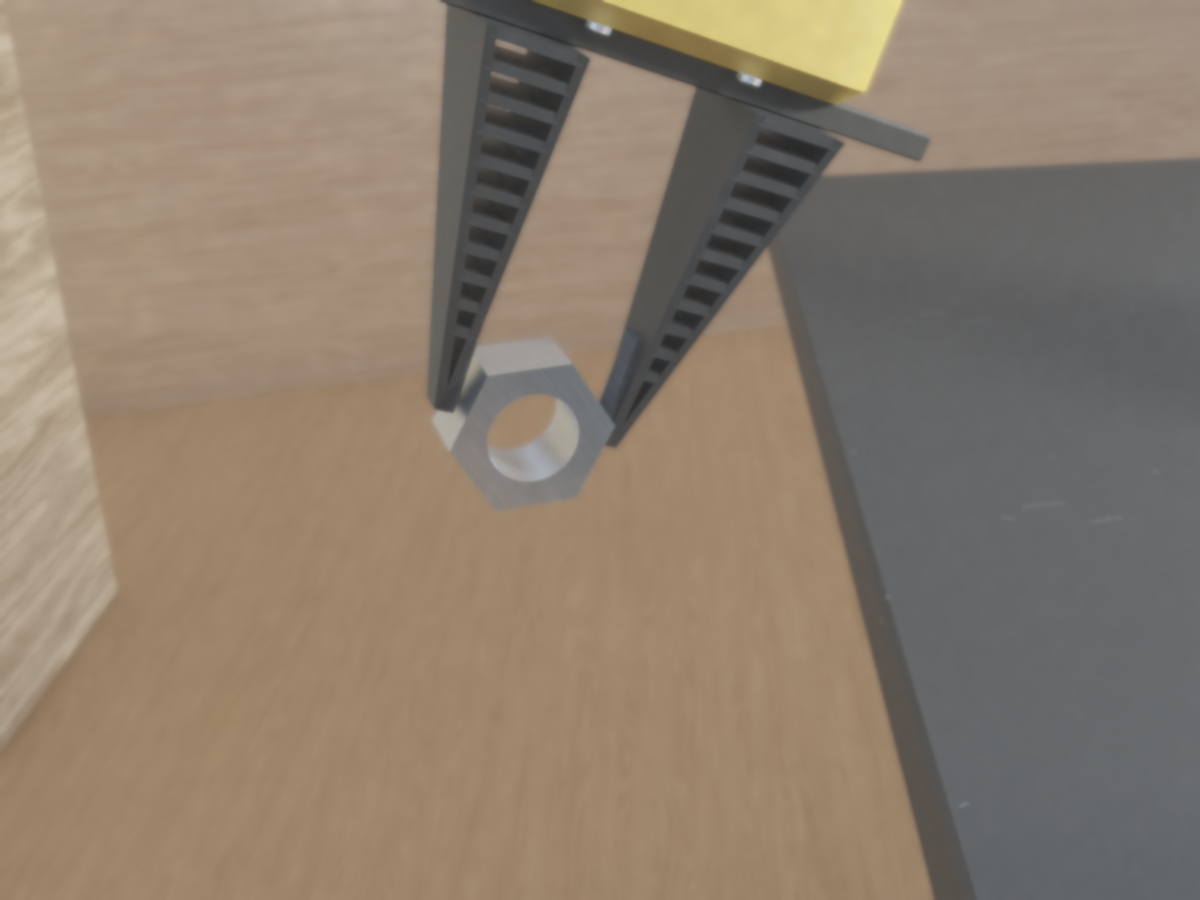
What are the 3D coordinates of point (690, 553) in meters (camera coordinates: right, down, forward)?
(0.117, 0.133, 1.971)

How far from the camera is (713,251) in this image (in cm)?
31.9

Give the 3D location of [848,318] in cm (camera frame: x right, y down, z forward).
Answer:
(10.9, -5.8, 66.9)

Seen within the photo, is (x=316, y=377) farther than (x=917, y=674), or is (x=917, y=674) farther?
(x=316, y=377)

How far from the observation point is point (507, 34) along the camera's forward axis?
0.925 feet

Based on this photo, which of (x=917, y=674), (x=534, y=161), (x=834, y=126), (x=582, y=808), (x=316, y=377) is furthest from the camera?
(x=316, y=377)

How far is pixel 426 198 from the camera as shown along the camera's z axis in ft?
8.577

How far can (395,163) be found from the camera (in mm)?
2581

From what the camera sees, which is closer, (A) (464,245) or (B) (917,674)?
(A) (464,245)

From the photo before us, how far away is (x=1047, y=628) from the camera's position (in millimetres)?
404

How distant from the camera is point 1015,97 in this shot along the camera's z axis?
9.258 ft

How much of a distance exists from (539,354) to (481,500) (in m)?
1.850

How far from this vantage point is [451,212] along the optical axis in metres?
0.306

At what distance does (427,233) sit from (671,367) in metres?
2.352

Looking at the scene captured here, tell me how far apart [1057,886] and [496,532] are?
1.773 metres

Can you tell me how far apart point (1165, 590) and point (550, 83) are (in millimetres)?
236

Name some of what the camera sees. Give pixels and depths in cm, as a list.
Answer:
- nut (547, 456): 33.9 cm

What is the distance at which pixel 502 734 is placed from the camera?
1593 millimetres
